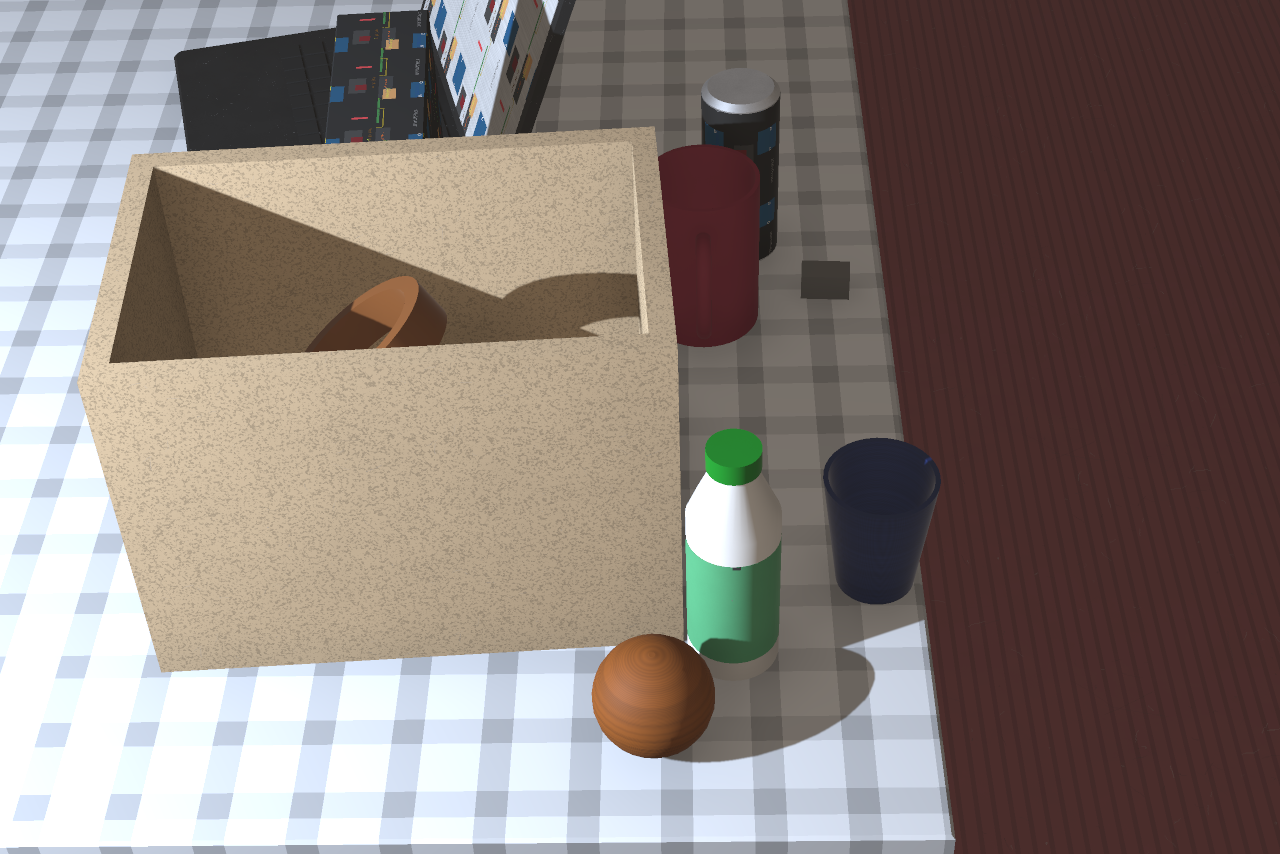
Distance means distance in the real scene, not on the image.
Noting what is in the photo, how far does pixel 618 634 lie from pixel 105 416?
31.5 cm

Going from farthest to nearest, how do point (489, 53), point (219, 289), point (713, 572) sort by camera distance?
point (489, 53) → point (219, 289) → point (713, 572)

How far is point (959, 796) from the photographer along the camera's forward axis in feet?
5.942

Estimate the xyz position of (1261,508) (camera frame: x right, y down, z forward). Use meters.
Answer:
(0.651, 0.085, 2.074)

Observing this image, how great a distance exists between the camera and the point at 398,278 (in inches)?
43.64

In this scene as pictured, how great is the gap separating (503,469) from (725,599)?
0.141m

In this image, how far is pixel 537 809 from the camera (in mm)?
1056

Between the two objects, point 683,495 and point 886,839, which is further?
point 683,495

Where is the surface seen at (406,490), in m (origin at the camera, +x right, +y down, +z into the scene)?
(-0.124, 0.034, 1.048)

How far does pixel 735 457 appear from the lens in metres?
1.027

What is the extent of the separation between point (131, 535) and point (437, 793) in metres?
0.215

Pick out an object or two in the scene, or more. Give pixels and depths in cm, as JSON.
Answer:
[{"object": "bottle", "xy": [733, 560], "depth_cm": 105.2}, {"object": "block", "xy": [825, 280], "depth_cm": 135.8}]

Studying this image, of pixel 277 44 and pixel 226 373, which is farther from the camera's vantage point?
pixel 277 44

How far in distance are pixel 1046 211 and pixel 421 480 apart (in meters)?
1.583

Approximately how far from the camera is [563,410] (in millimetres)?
1016

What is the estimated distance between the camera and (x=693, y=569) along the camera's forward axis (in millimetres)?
1074

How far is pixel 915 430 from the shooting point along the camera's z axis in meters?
2.178

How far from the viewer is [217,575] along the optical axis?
3.555 ft
